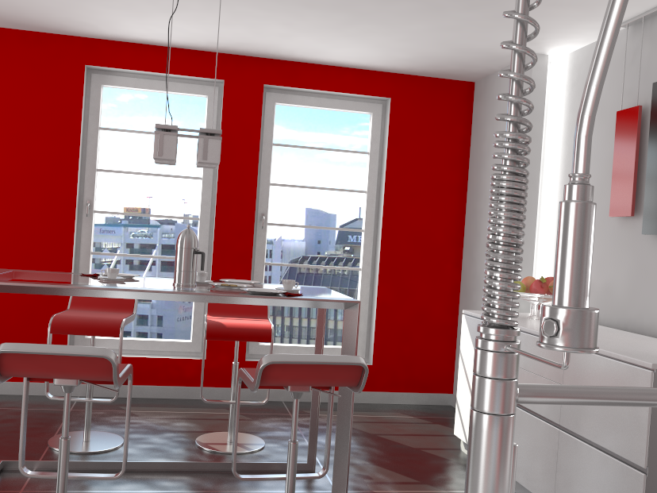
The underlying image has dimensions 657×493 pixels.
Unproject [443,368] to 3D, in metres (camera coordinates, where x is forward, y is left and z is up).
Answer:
(5.67, -0.92, -0.98)

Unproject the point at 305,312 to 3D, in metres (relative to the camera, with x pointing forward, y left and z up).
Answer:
(5.55, 0.18, -0.52)

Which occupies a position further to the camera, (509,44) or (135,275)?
(135,275)

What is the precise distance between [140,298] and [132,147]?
100 inches

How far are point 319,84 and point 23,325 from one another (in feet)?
9.23

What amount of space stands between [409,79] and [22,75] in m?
2.88

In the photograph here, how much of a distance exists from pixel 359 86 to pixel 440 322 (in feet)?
6.49

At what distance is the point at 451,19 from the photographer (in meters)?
4.15

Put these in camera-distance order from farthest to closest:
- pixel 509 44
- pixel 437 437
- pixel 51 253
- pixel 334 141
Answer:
pixel 334 141
pixel 51 253
pixel 437 437
pixel 509 44

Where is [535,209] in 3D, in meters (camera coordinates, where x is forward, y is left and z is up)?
(4.77, -1.40, 0.25)

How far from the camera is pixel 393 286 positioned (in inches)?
219

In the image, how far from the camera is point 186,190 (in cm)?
534

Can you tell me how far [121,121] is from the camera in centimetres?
523

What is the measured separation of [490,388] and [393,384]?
505 cm

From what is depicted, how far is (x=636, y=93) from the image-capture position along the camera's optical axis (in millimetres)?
3970

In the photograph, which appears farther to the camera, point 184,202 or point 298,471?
point 184,202

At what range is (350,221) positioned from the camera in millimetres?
5611

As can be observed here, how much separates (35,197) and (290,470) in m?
3.28

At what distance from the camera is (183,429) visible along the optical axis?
4.44 m

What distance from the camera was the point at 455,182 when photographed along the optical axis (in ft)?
18.6

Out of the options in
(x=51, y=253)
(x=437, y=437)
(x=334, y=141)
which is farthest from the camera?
(x=334, y=141)

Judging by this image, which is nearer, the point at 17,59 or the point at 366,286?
the point at 17,59

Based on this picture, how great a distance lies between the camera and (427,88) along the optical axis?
18.3 feet
